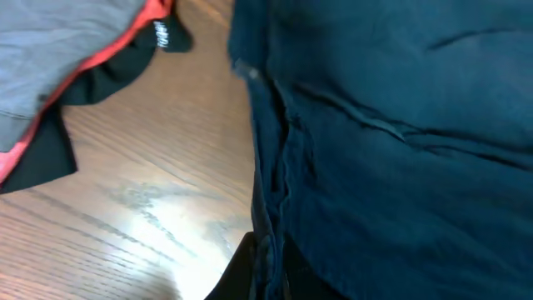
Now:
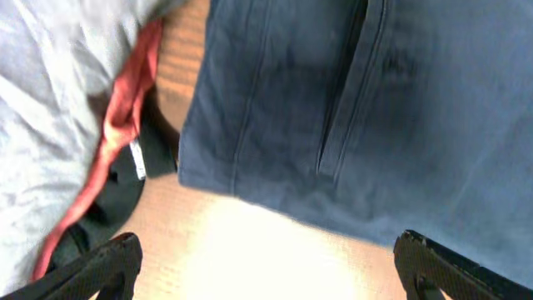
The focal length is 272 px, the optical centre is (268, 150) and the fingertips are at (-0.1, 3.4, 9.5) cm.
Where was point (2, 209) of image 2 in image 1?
[52, 29]
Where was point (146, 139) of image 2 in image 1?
[172, 23]
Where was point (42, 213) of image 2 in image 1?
[87, 40]
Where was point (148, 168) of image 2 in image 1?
[170, 41]
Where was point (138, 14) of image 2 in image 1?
out of view
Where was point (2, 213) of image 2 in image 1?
[50, 31]
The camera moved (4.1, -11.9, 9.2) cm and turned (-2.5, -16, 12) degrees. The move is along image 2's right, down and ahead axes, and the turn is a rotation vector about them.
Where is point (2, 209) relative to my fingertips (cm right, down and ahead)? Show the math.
Same point in image 1: (52, 29)
Lens distortion: small
Corrected for the turn = (52, 29) rotated by (2.5, 16, -12) degrees = (136, 69)
Parallax in y = 69 − 209 = -140 px
Pixels from centre = 69 − 150 = -81 px
Depth = (focal length × move down − pixels from centre × move ahead) ÷ parallax = (272 × (-11.9) − (-81) × 9.2) ÷ (-140) = (-3236.8 − (-745.2)) ÷ (-140) = -2491.6 ÷ (-140) = 17.8 cm
Right of the camera ≈ -17.6 cm
Down from the camera ≈ 4.0 cm
From the fingertips = (right, down, depth) − fingertips = (-17.6, 4.0, 17.8) − (-0.1, 3.4, 9.5) = (-17.5, 0.6, 8.3) cm
If I closed now, would that point be between the fingertips? no
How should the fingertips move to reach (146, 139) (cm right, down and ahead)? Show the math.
Same point in image 1: (172, 23)
Lens distortion: small
Corrected for the turn = (172, 23) rotated by (2.5, 16, -12) degrees = (226, 32)
Parallax in y = 32 − 139 = -107 px
Pixels from centre = 32 − 150 = -118 px
Depth = (focal length × move down − pixels from centre × move ahead) ÷ parallax = (272 × (-11.9) − (-118) × 9.2) ÷ (-107) = (-3236.8 − (-1085.6)) ÷ (-107) = -2151.2 ÷ (-107) = 20.1 cm
Right of the camera = (x − centre x) × depth ÷ focal length = (146 − 268) × 20.1 ÷ 272 = -9.0 cm
Down from the camera = (y − centre y) × depth ÷ focal length = (139 − 150) × 20.1 ÷ 272 = -0.8 cm
From the fingertips = (right, down, depth) − fingertips = (-9.0, -0.8, 20.1) − (-0.1, 3.4, 9.5) = (-8.9, -4.2, 10.6) cm
If I closed now, would that point be between the fingertips? no
